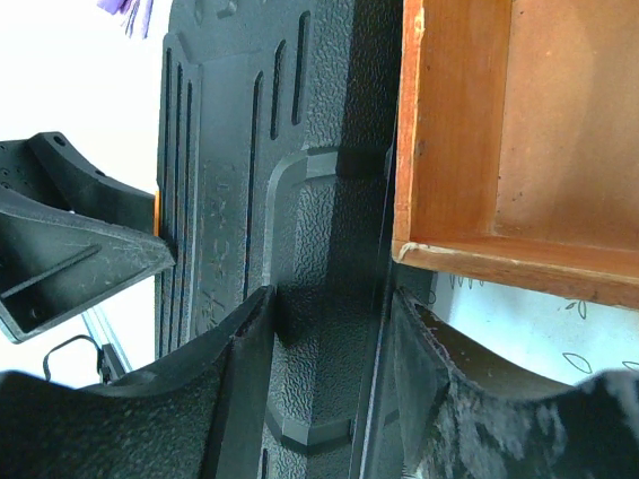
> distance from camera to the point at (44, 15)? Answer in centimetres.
60.1 cm
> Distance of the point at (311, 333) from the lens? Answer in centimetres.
13.0 cm
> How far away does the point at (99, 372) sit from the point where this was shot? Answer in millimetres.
626 mm
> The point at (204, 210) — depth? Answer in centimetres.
18.3 cm
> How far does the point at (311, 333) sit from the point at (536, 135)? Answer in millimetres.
93 mm
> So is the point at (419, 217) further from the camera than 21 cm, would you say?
no
